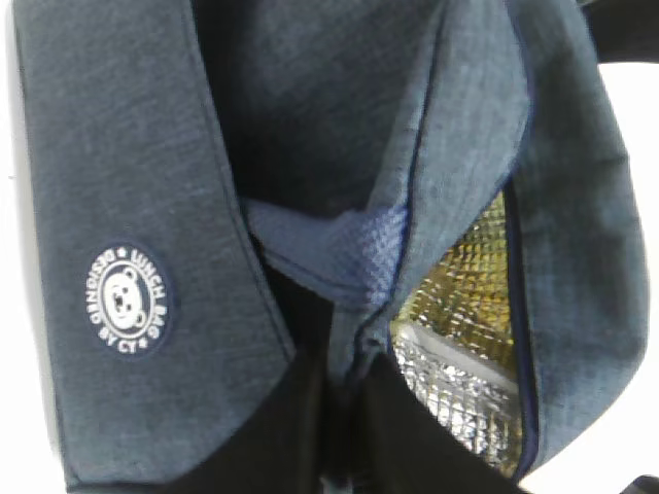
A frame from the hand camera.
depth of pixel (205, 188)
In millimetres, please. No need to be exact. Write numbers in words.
One hundred thirty-four millimetres
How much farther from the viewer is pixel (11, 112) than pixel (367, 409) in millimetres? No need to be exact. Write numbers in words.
One hundred forty-seven millimetres
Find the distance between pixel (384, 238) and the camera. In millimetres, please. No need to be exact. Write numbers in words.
One hundred one millimetres
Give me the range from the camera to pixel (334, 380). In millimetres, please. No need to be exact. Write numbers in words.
One hundred two millimetres
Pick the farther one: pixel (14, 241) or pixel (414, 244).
Pixel (14, 241)
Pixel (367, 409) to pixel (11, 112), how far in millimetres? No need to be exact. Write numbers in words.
Two hundred thirty-one millimetres
